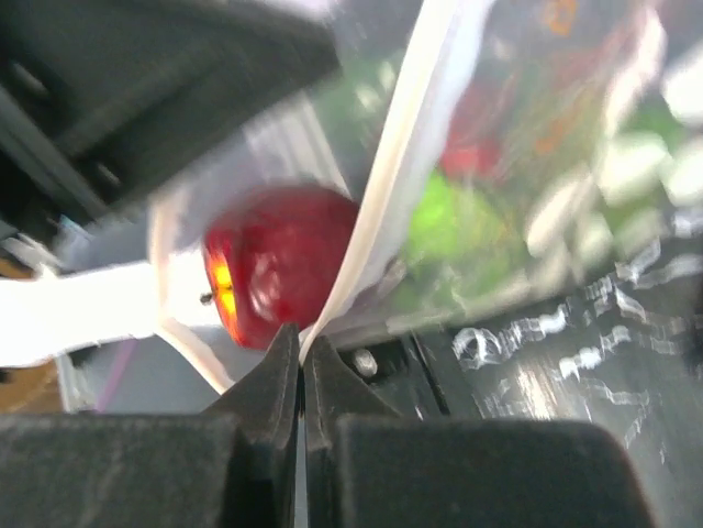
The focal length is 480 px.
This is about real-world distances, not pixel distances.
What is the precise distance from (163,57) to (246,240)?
7.7 centimetres

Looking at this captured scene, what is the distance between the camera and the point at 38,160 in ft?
0.349

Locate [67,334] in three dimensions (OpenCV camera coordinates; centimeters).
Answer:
(-21.0, 5.3, 33.3)

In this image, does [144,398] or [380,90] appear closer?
[380,90]

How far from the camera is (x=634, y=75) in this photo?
0.353 m

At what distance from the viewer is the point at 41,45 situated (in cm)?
10.4

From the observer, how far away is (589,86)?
1.166 feet

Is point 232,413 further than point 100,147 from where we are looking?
No

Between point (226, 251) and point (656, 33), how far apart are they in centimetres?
34.8

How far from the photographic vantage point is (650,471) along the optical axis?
0.333m

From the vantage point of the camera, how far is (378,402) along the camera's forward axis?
8.4 cm

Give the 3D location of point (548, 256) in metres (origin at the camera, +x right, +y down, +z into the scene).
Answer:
(0.145, -0.005, 0.367)

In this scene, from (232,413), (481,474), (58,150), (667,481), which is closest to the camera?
(481,474)

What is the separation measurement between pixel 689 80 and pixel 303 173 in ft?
1.060

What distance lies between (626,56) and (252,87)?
330 millimetres

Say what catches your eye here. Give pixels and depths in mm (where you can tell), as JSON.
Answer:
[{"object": "apple", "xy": [281, 265], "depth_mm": 178}, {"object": "zipper", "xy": [392, 187]}]

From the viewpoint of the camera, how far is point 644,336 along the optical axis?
0.342 m

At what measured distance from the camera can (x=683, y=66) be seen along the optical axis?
0.345m
